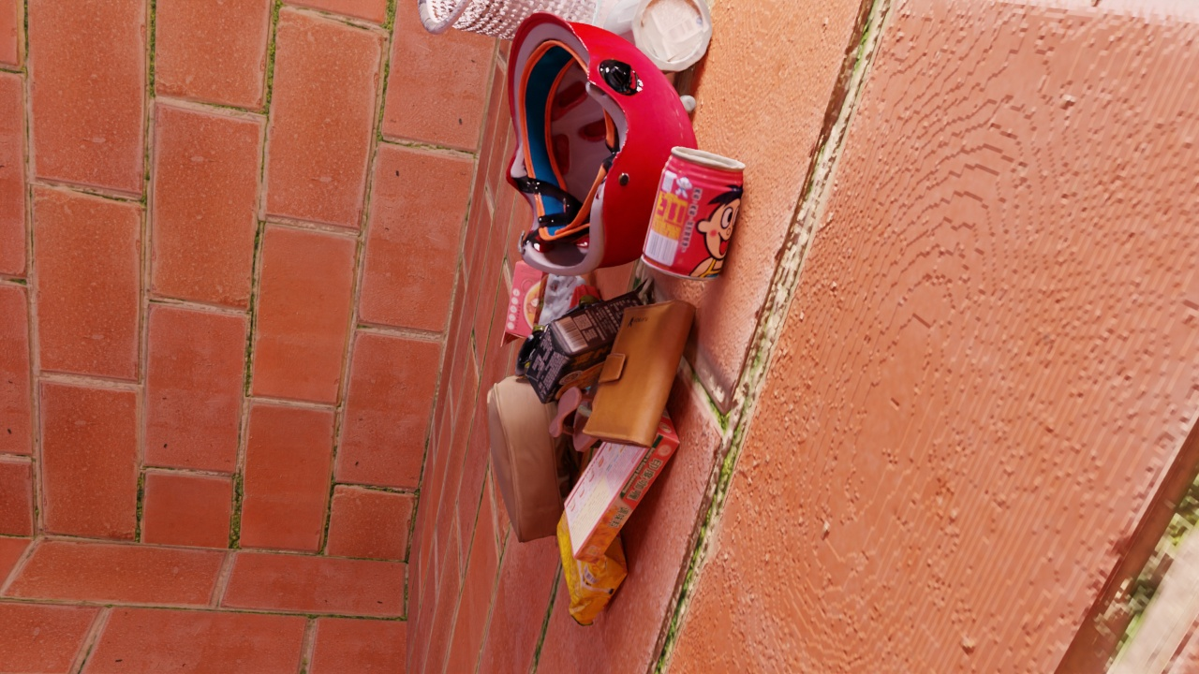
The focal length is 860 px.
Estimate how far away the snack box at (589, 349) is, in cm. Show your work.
Edge pixels: (527, 379), (643, 290)
Physical size: about 15.0 cm
Size in pixels = sqrt((643 - 527)^2 + (379 - 290)^2) = 146 px
Depth = focal length * physical size / size in pixels = 860 * 15.0 / 146 = 88.4 cm
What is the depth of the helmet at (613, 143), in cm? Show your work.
Edge pixels: (581, 23), (581, 274)
Physical size: about 23.4 cm
Size in pixels = 274 - 23 = 251 px
Depth = focal length * physical size / size in pixels = 860 * 23.4 / 251 = 80.2 cm
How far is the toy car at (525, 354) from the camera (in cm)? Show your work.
Edge pixels: (515, 369), (597, 288)
Physical size: about 13.6 cm
Size in pixels = sqrt((597 - 515)^2 + (369 - 288)^2) = 115 px
Depth = focal length * physical size / size in pixels = 860 * 13.6 / 115 = 101.7 cm
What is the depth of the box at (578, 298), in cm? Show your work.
Edge pixels: (595, 280), (554, 419)
Physical size: about 19.1 cm
Size in pixels = sqrt((595 - 554)^2 + (419 - 280)^2) = 145 px
Depth = focal length * physical size / size in pixels = 860 * 19.1 / 145 = 113.3 cm
